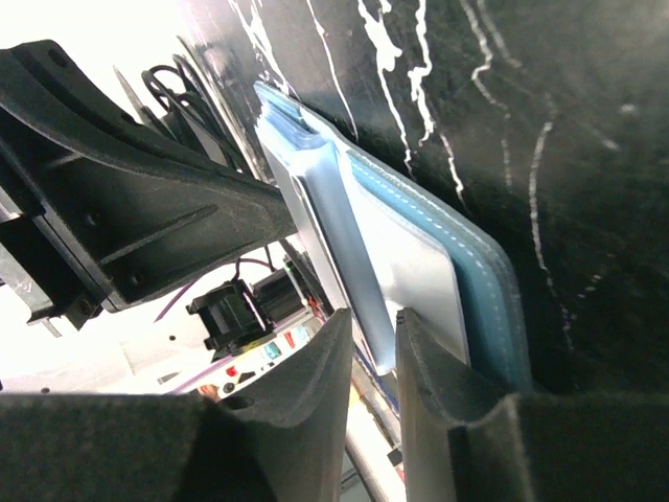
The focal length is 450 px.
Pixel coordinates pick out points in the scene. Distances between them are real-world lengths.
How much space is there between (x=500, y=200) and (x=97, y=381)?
0.522 m

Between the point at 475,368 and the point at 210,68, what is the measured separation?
1.023ft

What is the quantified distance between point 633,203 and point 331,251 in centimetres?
10.5

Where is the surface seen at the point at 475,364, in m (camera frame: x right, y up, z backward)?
(0.031, -0.025, -0.097)

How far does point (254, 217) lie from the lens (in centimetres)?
19.6

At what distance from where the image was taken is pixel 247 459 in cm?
5.0

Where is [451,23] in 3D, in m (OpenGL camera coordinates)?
(0.016, 0.030, -0.059)

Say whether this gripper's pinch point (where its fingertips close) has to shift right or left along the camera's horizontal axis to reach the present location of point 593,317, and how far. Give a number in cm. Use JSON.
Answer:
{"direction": "right", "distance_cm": 2.5}

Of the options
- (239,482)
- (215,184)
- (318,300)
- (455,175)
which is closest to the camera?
(239,482)

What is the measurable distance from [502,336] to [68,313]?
0.163m

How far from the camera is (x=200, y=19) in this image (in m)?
0.259

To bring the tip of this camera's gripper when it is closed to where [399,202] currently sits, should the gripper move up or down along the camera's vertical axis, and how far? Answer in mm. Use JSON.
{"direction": "up", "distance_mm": 31}

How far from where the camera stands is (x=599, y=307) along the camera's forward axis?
0.061m

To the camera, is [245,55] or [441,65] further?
[245,55]

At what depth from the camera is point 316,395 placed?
8.2 centimetres

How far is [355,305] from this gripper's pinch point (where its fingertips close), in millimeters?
9

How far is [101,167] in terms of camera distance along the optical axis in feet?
0.593

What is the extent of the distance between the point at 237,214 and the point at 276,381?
0.120 m

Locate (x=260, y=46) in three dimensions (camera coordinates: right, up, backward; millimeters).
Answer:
(-25, 71, -161)

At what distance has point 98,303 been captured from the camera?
195 millimetres

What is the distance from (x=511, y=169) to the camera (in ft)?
0.208

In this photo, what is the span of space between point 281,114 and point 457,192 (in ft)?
0.337

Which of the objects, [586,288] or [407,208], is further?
[407,208]

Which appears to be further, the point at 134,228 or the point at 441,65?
the point at 134,228

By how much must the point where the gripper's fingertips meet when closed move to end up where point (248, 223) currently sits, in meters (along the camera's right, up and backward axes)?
(-0.049, 0.032, -0.049)

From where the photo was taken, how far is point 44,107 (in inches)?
6.47

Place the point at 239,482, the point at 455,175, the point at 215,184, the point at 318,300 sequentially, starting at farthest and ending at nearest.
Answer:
the point at 318,300, the point at 215,184, the point at 455,175, the point at 239,482
